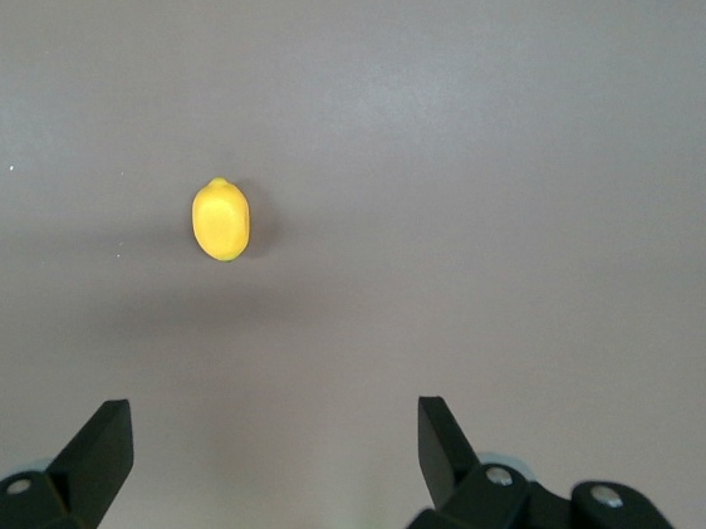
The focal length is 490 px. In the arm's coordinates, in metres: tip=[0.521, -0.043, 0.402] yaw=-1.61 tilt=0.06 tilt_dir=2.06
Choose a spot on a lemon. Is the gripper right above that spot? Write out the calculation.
Lemon: pixel (221, 221)
Spot straight below the gripper: (311, 230)
Offset right in the image ≈ -0.093 m
Offset up in the image ≈ 0.017 m
Image right, in the arm's axes = (cos(yaw), sin(yaw)) = (cos(-1.61), sin(-1.61)) = (-0.039, -0.999)
Image up, in the arm's axes = (-sin(yaw), cos(yaw)) = (0.999, -0.039)
Move = offset right * image right + offset up * image up = -0.093 * (-0.039, -0.999) + 0.017 * (0.999, -0.039) = (0.021, 0.092) m
Goal = tip + move = (0.521, -0.043) + (0.021, 0.092) = (0.542, 0.049) m
Length of the move = sqrt(0.021^2 + 0.092^2) = 0.094 m
Lined up (within 0.02 m)? 0.094 >= 0.02, so no
